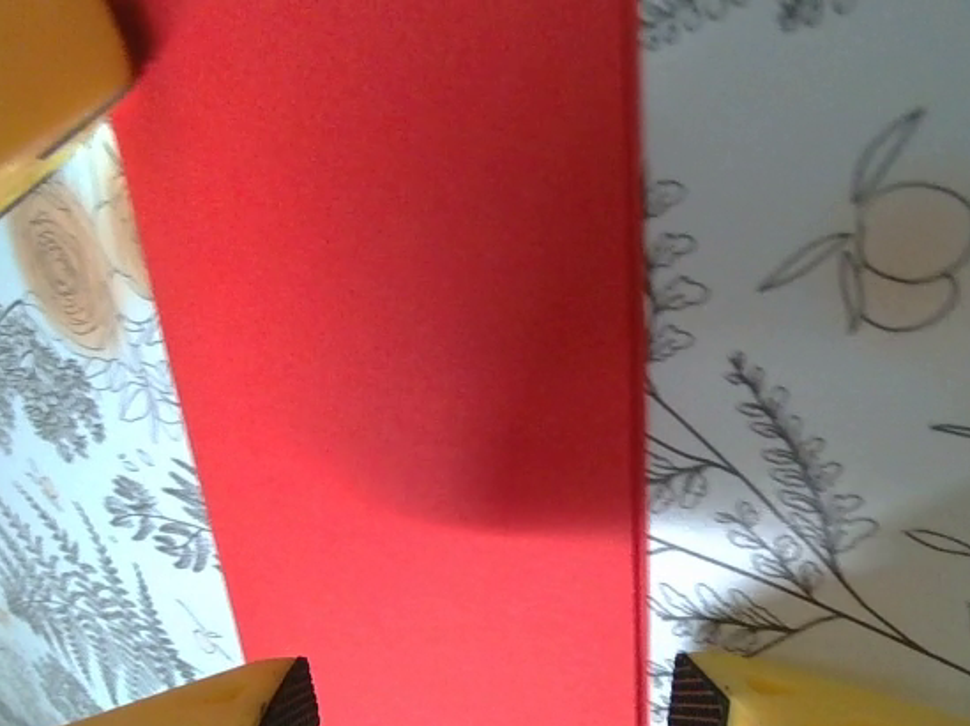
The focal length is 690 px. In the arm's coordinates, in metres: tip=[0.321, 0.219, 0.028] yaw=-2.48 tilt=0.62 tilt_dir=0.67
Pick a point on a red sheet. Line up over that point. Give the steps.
Red sheet: pixel (384, 193)
Where the gripper would land: (557, 614)
Offset right in the picture ≈ -0.028 m
Offset up in the picture ≈ 0.061 m
Picture right, in the arm's axes = (cos(yaw), sin(yaw)) = (cos(-2.48), sin(-2.48)) = (-0.789, -0.614)
Picture up, in the arm's axes = (-sin(yaw), cos(yaw)) = (0.614, -0.789)
Move = offset right × picture right + offset up × picture up = -0.028 × (-0.789, -0.614) + 0.061 × (0.614, -0.789) = (0.060, -0.031) m
New position = tip + move = (0.321, 0.219) + (0.060, -0.031) = (0.381, 0.188) m
Distance to move = √(0.060² + (-0.031)²) = 0.068 m
Lined up already (within 0.02 m)? 0.068 ≥ 0.02, so no
